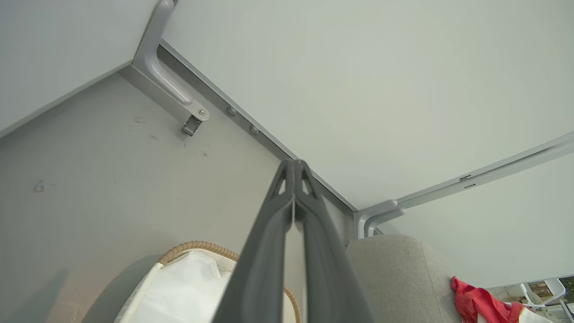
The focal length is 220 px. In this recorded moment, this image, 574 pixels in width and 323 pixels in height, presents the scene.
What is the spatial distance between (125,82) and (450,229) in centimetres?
125.0

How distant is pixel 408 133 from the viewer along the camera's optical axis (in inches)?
25.14

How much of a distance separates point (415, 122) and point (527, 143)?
33.7 centimetres

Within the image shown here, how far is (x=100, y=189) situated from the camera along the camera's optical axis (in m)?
0.402

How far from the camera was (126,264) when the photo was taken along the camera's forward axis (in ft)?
1.242

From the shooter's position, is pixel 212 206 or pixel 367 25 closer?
pixel 367 25

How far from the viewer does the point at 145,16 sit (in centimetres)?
38.9

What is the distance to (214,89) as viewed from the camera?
651 millimetres

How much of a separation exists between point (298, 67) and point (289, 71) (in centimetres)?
2.9

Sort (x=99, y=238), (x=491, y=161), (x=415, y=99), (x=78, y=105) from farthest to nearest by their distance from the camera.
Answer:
1. (x=491, y=161)
2. (x=415, y=99)
3. (x=78, y=105)
4. (x=99, y=238)

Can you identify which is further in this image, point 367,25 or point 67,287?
point 367,25

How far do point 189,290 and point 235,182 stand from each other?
302 mm

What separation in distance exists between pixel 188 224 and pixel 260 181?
26.8cm

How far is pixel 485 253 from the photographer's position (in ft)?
3.157

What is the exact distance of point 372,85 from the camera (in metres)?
0.563

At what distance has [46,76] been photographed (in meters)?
0.285

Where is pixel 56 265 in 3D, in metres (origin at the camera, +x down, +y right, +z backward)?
(0.173, -0.358, -0.314)

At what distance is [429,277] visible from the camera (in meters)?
0.503

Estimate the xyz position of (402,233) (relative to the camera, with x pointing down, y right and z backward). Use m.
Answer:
(0.359, 0.522, -0.978)

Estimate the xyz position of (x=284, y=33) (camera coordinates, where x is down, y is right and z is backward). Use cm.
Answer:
(-28.6, -0.5, -51.5)

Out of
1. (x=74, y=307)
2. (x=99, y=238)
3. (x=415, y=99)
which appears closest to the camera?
(x=74, y=307)

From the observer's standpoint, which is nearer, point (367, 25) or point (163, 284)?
point (163, 284)

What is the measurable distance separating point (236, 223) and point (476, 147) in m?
0.726
